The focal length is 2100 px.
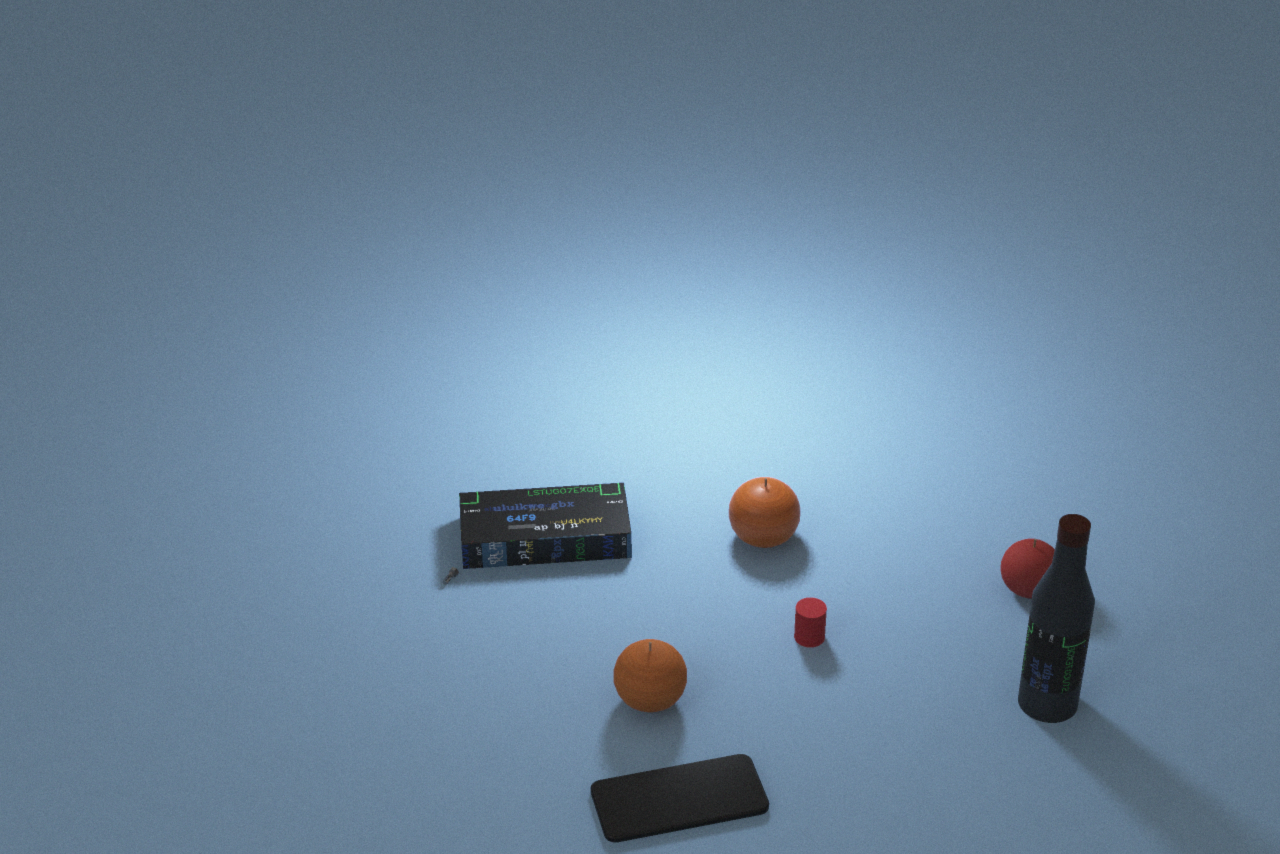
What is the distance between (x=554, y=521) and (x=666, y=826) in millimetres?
438

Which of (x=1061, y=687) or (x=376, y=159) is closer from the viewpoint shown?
(x=1061, y=687)

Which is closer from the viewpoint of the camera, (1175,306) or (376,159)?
(1175,306)

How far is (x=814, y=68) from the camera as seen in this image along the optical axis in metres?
3.242

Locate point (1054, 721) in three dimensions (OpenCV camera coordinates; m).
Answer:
(0.413, 0.293, 2.088)

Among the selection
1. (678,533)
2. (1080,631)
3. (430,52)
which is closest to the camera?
(1080,631)

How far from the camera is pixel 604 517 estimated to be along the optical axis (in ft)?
7.537

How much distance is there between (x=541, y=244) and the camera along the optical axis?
2827mm

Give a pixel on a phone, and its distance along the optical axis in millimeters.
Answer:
(678, 797), 1999 millimeters

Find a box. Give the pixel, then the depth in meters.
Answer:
(544, 525), 2.286 meters

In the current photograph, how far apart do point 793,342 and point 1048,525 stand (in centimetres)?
45.1

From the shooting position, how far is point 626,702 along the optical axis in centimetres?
208.4

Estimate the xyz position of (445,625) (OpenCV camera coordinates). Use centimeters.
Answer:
(-20.5, 20.9, 221.0)

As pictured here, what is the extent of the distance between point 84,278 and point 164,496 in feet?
1.647

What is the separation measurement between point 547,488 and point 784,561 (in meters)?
0.277

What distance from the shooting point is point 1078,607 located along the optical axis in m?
2.005

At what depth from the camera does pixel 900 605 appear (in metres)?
2.232

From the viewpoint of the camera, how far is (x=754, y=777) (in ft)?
6.625

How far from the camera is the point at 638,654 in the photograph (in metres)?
2.074
